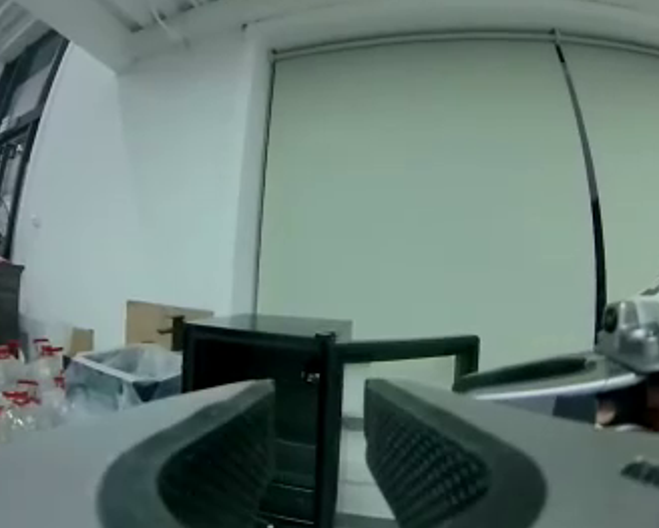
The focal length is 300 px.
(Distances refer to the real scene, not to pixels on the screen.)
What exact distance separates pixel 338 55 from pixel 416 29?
1.590ft

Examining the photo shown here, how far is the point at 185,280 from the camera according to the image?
1430mm

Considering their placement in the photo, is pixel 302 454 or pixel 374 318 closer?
pixel 302 454

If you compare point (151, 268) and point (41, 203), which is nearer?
point (151, 268)

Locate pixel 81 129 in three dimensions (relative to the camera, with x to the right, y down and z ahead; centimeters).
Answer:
(-192.7, -101.0, 179.0)

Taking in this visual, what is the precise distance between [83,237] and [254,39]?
1688 mm

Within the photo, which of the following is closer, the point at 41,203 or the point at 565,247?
the point at 565,247

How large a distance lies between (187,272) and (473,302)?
4.499ft

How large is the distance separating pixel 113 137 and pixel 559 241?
269.9cm

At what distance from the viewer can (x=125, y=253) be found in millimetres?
1548

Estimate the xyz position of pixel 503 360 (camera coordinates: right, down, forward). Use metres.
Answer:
(0.790, 0.451, 1.269)

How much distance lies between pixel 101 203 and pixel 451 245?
207.7cm

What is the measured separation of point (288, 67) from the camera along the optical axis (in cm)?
161.9

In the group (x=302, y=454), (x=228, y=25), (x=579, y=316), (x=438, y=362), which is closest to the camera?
(x=438, y=362)

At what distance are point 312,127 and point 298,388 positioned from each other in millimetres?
1305

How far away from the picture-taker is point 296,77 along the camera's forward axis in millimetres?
1599

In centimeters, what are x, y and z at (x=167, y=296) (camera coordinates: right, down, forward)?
(-83.1, 17.8, 144.9)

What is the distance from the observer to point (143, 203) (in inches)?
60.78

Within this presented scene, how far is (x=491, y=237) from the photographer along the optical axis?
1.313 meters

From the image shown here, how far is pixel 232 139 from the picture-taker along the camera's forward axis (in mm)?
1435

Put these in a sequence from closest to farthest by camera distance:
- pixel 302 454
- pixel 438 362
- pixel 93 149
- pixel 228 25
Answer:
1. pixel 438 362
2. pixel 302 454
3. pixel 228 25
4. pixel 93 149

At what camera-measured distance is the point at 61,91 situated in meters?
1.959

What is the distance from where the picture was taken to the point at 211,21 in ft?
4.824
